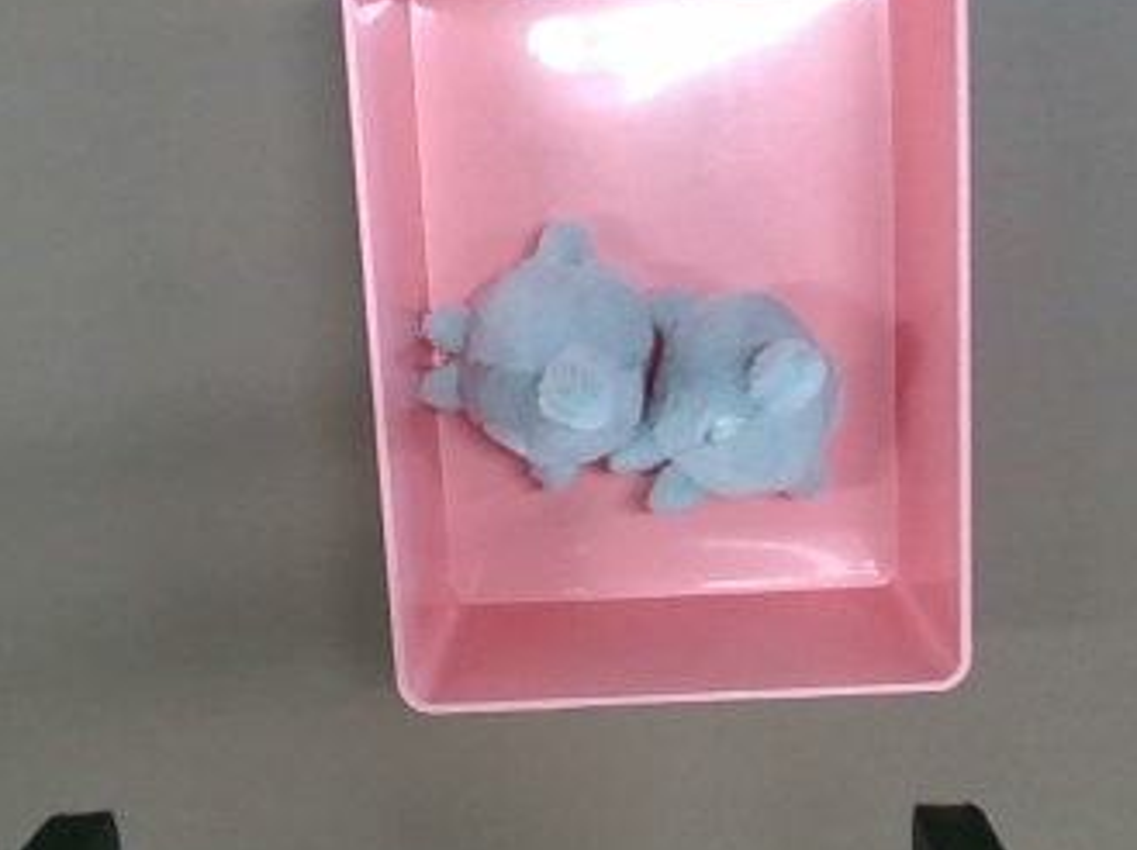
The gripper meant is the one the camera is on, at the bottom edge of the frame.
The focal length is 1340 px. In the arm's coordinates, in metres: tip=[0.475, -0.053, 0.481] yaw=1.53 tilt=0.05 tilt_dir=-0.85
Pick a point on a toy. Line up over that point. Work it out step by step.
Toy: pixel (637, 395)
Where the gripper would land: (604, 340)
Error right in the picture ≈ 0.014 m
Error up in the picture ≈ -0.025 m
Picture right, in the arm's axes = (cos(yaw), sin(yaw)) = (cos(1.53), sin(1.53)) = (0.041, 0.999)
Picture up, in the arm's axes = (-sin(yaw), cos(yaw)) = (-0.999, 0.041)
Move = error right × picture right + error up × picture up = 0.014 × (0.041, 0.999) + (-0.025) × (-0.999, 0.041) = (0.026, 0.013) m
New position = tip + move = (0.475, -0.053) + (0.026, 0.013) = (0.501, -0.040) m
Distance to move = √(0.026² + 0.013²) = 0.029 m
Lined up before the move (within 0.02 m)? 0.029 ≥ 0.02, so no
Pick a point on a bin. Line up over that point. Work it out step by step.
Bin: pixel (388, 336)
Where the gripper would land: (604, 340)
Error right in the picture ≈ -0.091 m
Error up in the picture ≈ 0.003 m
Picture right, in the arm's axes = (cos(yaw), sin(yaw)) = (cos(1.53), sin(1.53)) = (0.041, 0.999)
Picture up, in the arm's axes = (-sin(yaw), cos(yaw)) = (-0.999, 0.041)
Move = error right × picture right + error up × picture up = -0.091 × (0.041, 0.999) + 0.003 × (-0.999, 0.041) = (-0.007, -0.091) m
New position = tip + move = (0.475, -0.053) + (-0.007, -0.091) = (0.468, -0.144) m
Distance to move = √((-0.007)² + (-0.091)²) = 0.091 m
Lined up before the move (within 0.02 m)? 0.091 ≥ 0.02, so no
